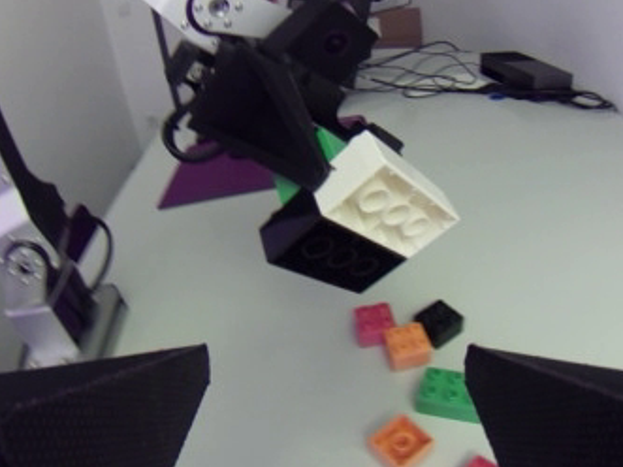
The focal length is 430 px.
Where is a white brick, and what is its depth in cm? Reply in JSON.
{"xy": [390, 209], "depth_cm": 17.6}
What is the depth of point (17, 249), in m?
0.275
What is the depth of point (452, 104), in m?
0.820
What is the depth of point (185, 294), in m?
0.435
